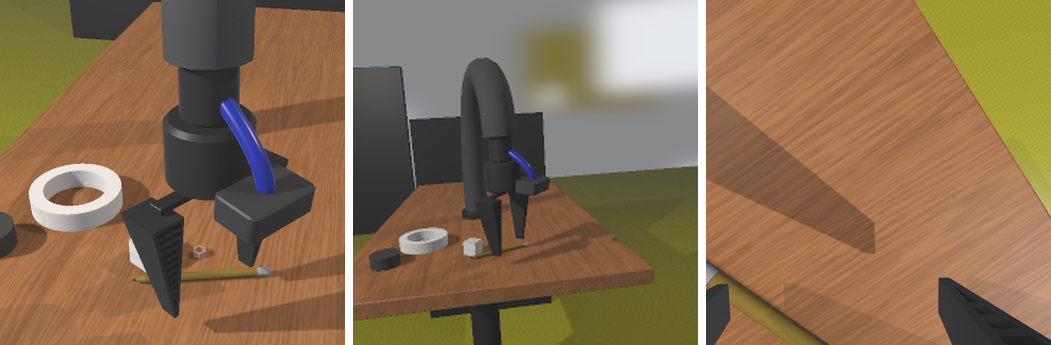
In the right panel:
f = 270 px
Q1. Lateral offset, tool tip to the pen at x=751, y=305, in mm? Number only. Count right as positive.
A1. -44

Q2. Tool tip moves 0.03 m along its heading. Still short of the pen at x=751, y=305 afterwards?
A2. no

